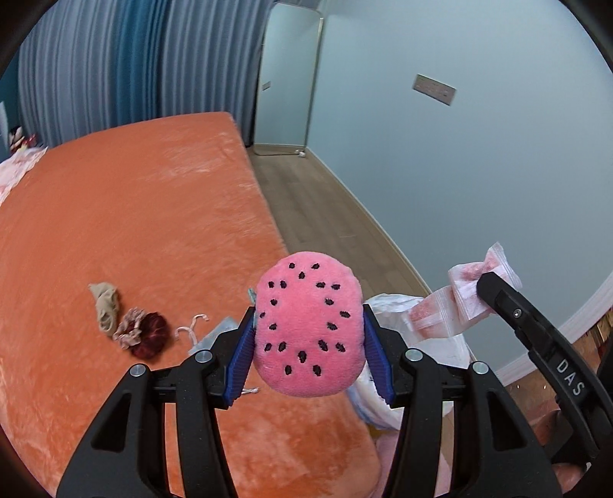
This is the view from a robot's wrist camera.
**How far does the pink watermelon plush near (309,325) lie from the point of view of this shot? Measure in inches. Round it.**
The camera is 4in from the pink watermelon plush near (309,325).

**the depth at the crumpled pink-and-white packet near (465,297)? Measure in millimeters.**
That's 138mm.

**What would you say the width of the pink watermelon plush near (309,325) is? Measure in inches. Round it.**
roughly 2in

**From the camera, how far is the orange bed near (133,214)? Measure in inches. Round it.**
19in from the camera.

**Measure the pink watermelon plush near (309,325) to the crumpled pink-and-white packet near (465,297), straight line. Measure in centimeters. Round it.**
I'd say 12cm.

